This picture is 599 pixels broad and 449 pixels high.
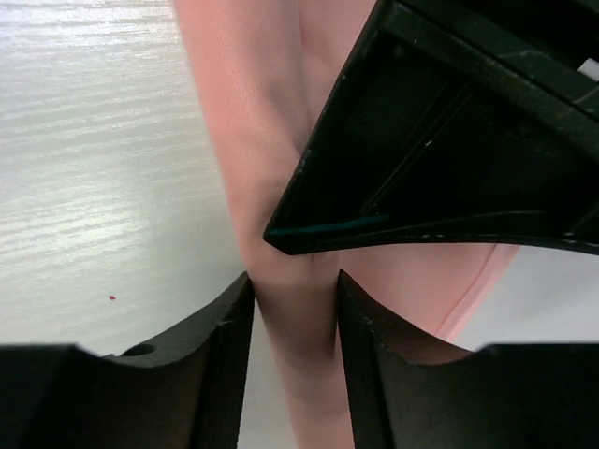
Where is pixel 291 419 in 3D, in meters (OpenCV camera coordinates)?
(-0.003, 0.094, 0.177)

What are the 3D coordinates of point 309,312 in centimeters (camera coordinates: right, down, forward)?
(0.4, 3.4, 14.2)

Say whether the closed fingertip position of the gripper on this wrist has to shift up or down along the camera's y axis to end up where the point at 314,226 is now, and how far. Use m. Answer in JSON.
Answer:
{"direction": "up", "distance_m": 0.020}

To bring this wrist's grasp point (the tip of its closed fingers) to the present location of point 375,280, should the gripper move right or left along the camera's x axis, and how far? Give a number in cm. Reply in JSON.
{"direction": "right", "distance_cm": 3.7}

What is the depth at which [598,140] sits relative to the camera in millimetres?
65

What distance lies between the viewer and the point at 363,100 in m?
0.08

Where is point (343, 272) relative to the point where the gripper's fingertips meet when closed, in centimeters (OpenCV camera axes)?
(2.1, -0.1, 0.0)

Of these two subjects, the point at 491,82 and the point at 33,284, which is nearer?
the point at 491,82

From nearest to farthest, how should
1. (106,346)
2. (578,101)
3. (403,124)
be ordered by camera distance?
(578,101)
(403,124)
(106,346)

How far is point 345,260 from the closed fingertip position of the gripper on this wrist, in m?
0.03

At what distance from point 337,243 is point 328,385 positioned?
3.28 inches

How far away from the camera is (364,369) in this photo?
83 mm

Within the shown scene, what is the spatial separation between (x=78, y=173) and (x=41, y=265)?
36 millimetres

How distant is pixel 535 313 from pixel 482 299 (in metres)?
0.04

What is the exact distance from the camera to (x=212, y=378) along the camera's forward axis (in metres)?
0.07

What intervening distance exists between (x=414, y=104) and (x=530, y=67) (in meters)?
0.02

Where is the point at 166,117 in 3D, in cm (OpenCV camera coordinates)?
(-4.7, -3.8, 12.9)

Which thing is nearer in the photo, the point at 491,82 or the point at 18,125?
the point at 491,82

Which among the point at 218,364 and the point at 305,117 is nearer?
the point at 218,364

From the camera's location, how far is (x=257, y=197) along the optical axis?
0.13 metres

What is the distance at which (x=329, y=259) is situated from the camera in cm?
14.1

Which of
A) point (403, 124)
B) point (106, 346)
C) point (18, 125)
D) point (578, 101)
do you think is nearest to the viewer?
point (578, 101)

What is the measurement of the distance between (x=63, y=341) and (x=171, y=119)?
0.308ft

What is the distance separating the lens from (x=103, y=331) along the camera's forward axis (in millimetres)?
141

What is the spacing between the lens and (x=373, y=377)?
0.239 feet

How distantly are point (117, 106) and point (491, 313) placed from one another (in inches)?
7.92

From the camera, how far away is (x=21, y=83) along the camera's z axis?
115 mm
